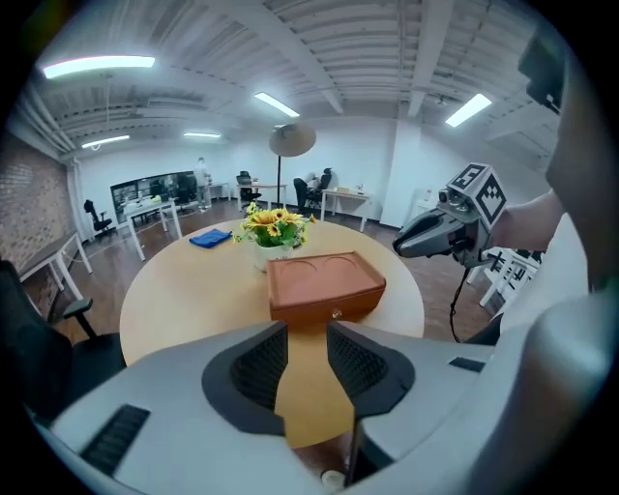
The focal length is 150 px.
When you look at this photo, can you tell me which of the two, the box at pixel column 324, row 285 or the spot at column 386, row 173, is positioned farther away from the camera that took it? the spot at column 386, row 173
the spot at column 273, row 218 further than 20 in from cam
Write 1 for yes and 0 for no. 0
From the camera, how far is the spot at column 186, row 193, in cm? ~351.3 cm
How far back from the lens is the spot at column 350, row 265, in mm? ~337 mm
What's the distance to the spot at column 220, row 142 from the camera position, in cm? ~402.6 cm
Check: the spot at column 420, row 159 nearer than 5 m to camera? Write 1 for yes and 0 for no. 1
